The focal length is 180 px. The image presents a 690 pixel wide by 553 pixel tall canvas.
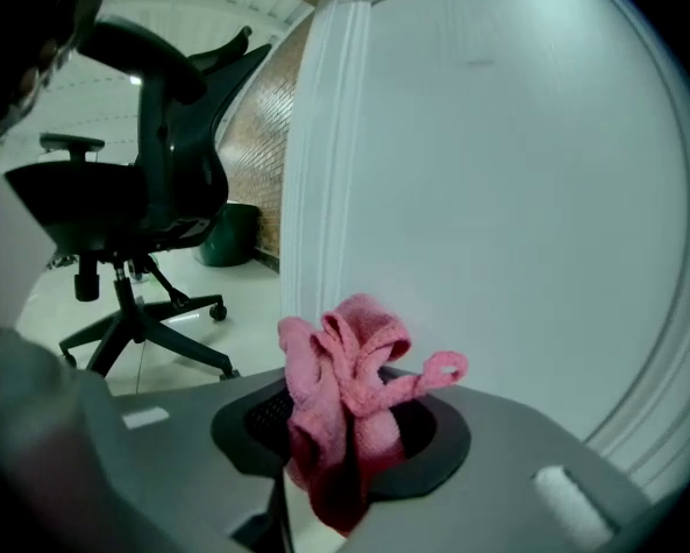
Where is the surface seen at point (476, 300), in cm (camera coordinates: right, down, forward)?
(6.2, 1.1, 7.2)

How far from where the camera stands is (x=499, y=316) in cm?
6.4

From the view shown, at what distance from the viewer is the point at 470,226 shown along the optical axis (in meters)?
0.07

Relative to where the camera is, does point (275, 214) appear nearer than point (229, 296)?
No

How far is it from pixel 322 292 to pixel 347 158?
0.11m

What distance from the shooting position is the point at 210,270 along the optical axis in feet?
3.87

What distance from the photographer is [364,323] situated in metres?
0.10

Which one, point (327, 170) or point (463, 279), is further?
point (327, 170)

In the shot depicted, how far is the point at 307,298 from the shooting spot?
0.546 ft

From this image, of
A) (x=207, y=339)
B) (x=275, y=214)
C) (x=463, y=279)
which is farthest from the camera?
(x=275, y=214)

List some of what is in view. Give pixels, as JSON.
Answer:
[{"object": "cabinet door panel", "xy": [514, 229]}, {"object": "pink cloth", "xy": [346, 387]}]

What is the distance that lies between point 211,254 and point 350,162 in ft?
5.33

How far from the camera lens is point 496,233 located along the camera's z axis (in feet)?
0.20

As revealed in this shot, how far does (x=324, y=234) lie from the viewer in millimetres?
136

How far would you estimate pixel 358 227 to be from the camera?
116 mm

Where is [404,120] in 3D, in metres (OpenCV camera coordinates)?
(0.034, -0.090, 0.079)

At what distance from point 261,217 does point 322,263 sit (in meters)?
1.61

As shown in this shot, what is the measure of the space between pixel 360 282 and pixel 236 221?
62.81 inches
